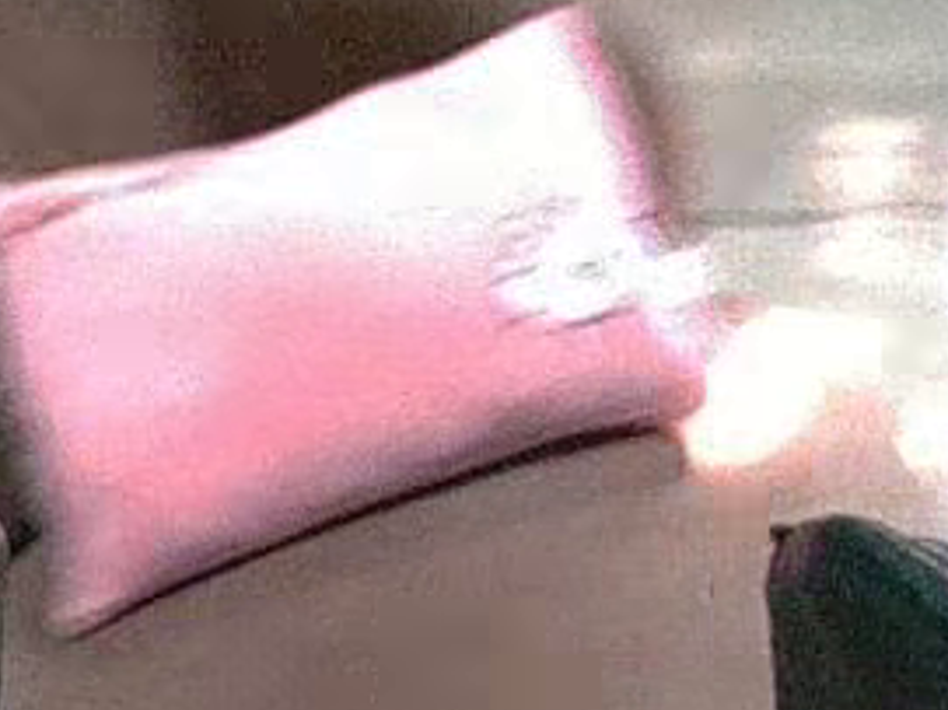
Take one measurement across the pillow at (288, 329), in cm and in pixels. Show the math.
Physical span ≈ 35.0 cm
Edges: (14, 412), (648, 222)
Apparent span = √((648 − 14)² + (412 − 222)²) = 662 px
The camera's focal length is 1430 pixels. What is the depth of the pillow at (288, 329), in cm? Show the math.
Distance from the camera = focal length × physical span ÷ apparent span = 1430 × 35.0 ÷ 662 = 75.6 cm
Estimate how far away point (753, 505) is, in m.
0.720
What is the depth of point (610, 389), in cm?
74.9
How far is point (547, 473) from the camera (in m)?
0.761
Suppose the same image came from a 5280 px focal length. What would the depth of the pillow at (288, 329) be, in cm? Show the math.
Distance from the camera = focal length × physical span ÷ apparent span = 5280 × 35.0 ÷ 662 = 279.2 cm
